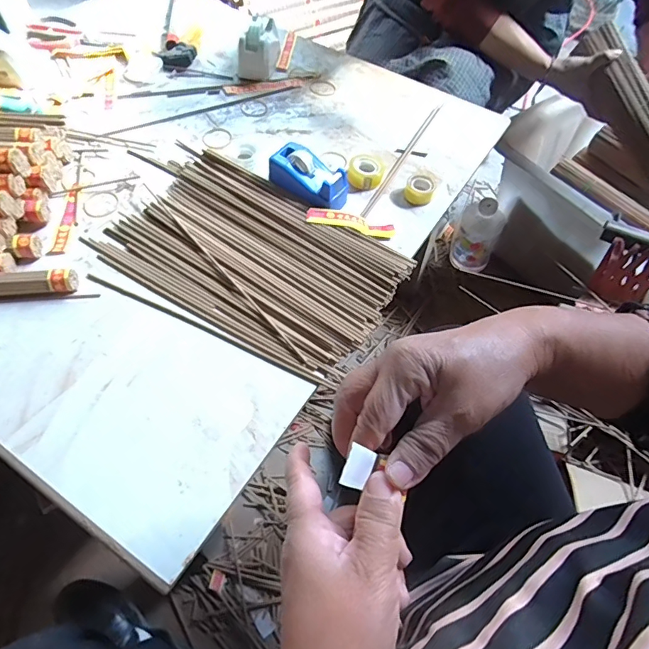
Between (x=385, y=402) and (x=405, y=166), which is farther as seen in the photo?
(x=405, y=166)

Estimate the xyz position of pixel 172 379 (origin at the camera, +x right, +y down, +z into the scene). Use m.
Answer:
(-0.151, 0.055, 0.448)

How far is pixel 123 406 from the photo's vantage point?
0.43m

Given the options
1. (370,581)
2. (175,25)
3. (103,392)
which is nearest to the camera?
(370,581)

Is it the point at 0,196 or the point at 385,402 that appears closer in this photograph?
the point at 385,402

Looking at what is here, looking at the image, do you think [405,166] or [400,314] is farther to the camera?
[400,314]

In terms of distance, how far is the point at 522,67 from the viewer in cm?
82.1

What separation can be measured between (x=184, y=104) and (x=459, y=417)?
672 millimetres

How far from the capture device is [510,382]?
0.784 ft

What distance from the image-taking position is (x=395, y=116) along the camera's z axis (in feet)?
2.30

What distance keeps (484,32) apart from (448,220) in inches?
17.48

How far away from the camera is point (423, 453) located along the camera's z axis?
23.5 centimetres

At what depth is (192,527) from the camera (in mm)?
376

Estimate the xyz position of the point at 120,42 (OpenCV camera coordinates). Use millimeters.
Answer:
(-346, -479, 761)

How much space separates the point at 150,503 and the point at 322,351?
0.686 feet

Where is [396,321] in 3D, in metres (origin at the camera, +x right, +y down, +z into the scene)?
(0.163, -0.007, 1.012)

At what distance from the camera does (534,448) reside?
1.481ft

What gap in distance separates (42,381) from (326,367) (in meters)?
0.28

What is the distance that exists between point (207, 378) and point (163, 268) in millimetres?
151

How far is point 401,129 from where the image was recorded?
0.68m

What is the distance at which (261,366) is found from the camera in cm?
46.0

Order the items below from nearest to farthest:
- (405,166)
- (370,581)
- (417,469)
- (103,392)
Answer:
(370,581) < (417,469) < (103,392) < (405,166)

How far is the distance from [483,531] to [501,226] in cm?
74.4
